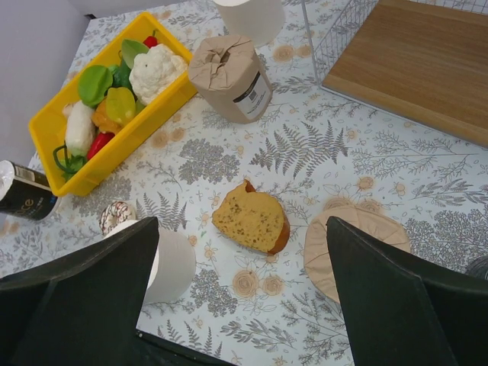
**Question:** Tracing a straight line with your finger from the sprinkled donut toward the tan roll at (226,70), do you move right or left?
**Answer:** right

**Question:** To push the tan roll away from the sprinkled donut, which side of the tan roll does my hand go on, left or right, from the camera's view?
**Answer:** left

